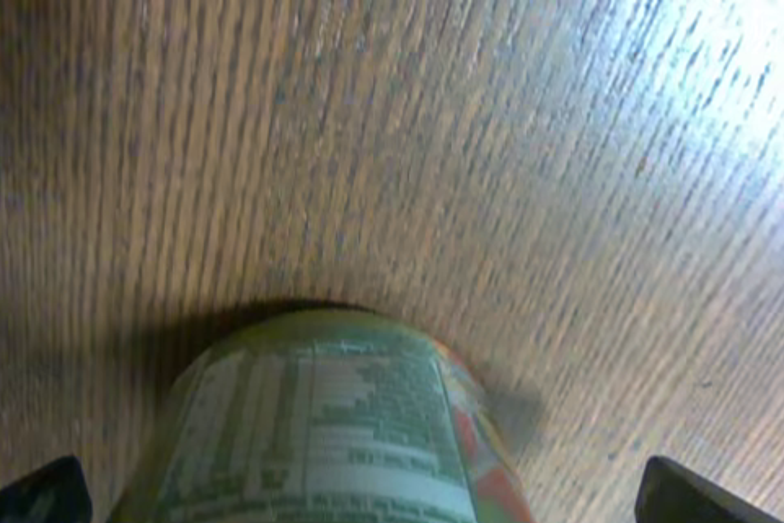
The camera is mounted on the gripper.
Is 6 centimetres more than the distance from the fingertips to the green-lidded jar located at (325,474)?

Yes.

